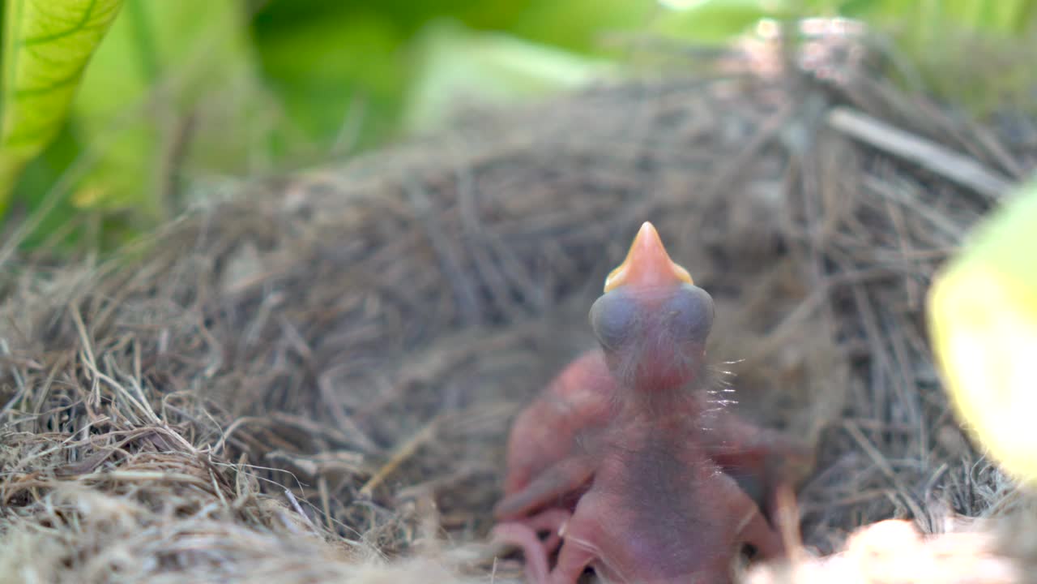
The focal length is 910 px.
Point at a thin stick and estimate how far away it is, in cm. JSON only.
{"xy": [919, 151], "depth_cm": 13.2}
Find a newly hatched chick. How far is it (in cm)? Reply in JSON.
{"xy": [641, 447], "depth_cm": 10.3}
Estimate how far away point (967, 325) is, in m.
0.070
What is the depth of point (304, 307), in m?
0.141
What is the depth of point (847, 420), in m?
0.123
